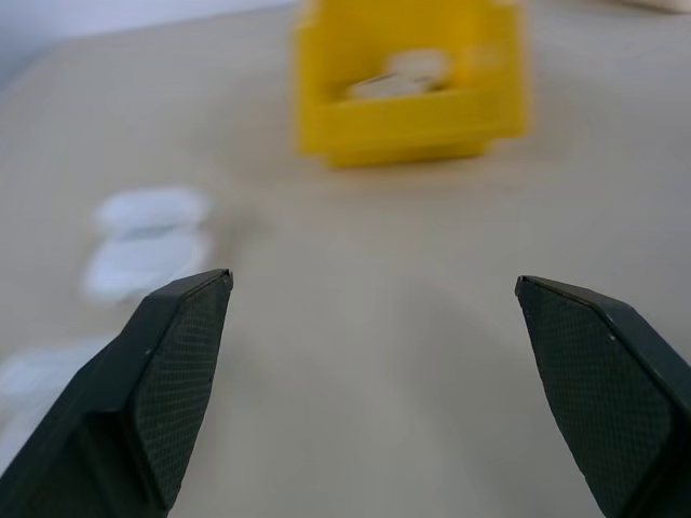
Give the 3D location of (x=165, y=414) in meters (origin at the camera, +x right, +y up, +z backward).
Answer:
(-0.027, -0.023, -0.066)

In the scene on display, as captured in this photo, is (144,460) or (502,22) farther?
(502,22)

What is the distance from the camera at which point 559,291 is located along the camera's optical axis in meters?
0.084

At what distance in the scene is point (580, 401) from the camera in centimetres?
7.6

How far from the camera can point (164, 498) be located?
0.066 m

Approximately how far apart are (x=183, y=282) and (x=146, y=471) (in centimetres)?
3.8

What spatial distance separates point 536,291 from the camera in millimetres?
95

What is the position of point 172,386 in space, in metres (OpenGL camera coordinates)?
(-0.027, -0.020, -0.068)

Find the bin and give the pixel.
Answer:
(410, 119)

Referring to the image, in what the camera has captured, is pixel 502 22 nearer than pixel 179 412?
No

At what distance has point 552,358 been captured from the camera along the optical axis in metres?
0.087

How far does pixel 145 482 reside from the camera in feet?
0.206

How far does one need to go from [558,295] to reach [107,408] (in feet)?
0.261

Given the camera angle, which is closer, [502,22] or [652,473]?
[652,473]

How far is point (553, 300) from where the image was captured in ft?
0.283

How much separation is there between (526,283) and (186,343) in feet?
0.249

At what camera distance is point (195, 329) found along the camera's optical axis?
3.08 inches
